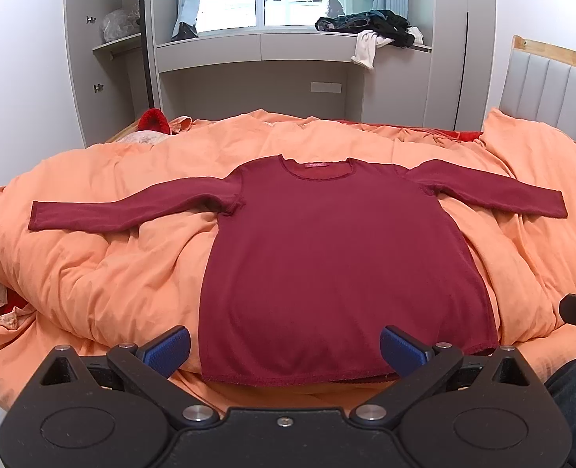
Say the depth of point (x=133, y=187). Approximately 63.0 cm.
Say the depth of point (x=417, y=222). Approximately 42.2 cm.
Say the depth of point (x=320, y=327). Approximately 29.7 cm.
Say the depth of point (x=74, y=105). Approximately 148.5 cm.
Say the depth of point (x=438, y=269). Approximately 33.7 cm.
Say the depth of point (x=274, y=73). Approximately 224.6 cm.
